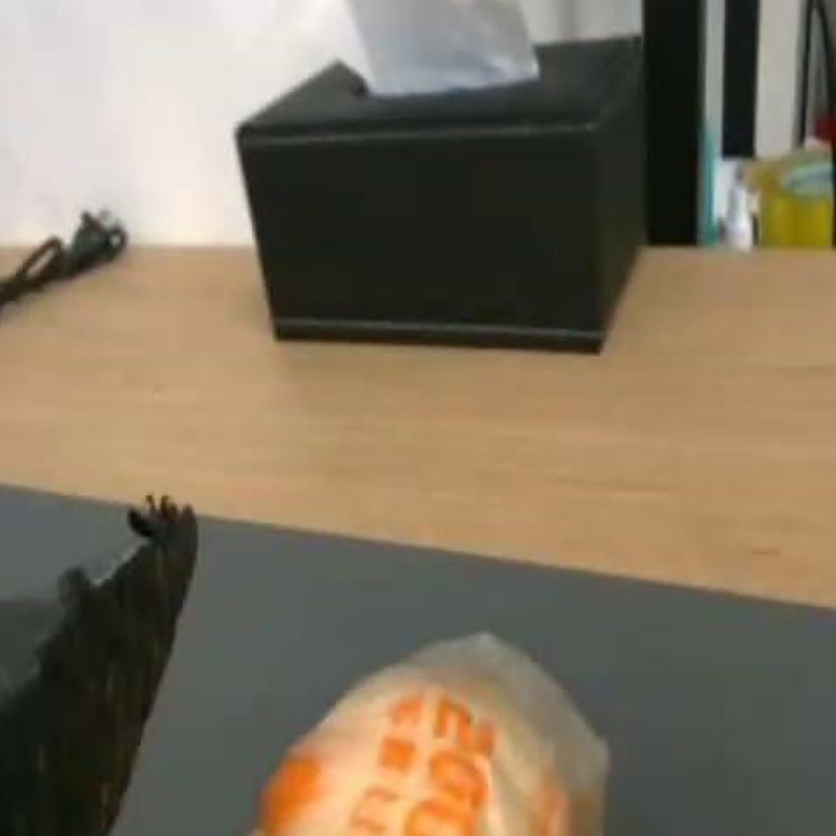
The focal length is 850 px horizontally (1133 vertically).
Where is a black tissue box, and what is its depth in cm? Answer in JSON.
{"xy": [471, 218], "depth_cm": 43.1}
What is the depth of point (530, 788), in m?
0.197
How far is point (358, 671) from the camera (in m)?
0.298
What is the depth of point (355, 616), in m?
0.319
